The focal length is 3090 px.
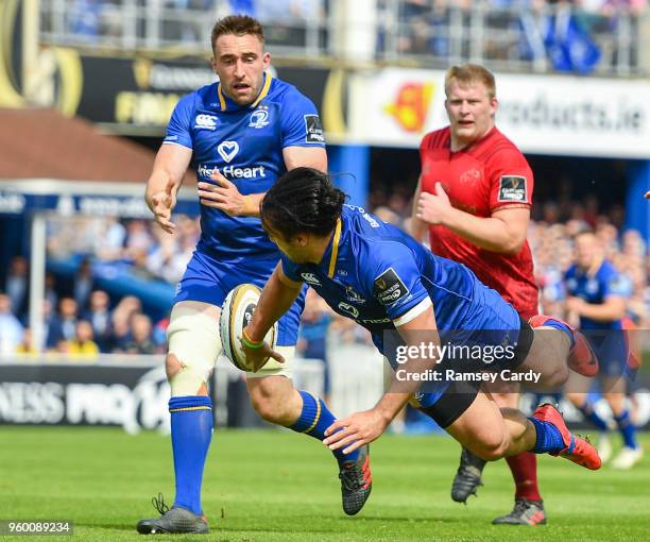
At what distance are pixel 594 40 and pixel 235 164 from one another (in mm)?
40090

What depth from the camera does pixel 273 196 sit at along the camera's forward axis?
539 inches

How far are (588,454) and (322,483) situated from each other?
9.07m

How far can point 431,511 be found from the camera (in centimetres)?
2008

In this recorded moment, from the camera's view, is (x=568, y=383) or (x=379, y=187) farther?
(x=379, y=187)

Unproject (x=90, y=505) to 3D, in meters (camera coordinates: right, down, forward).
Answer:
(-1.54, 1.54, 20.30)

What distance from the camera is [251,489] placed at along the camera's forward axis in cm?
2367

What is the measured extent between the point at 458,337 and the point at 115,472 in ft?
37.1

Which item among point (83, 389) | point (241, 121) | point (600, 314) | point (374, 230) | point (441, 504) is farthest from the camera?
point (83, 389)

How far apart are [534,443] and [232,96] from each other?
2709mm

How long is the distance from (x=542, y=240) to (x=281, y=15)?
7840 millimetres

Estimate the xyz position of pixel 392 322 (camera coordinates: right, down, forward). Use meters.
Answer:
(0.33, 0.25, 14.89)

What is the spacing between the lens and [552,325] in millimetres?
16922

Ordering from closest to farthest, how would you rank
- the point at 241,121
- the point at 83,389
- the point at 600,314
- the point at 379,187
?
the point at 241,121 < the point at 600,314 < the point at 83,389 < the point at 379,187

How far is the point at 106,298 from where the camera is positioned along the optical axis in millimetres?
43875

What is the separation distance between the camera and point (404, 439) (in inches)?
1559

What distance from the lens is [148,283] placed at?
1797 inches

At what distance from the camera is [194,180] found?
44469 mm

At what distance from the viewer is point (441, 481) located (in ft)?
85.4

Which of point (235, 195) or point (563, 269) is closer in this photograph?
point (235, 195)

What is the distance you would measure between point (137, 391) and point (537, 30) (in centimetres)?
1800

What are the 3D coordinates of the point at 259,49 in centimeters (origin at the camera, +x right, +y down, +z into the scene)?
(-37, -124, 1728)
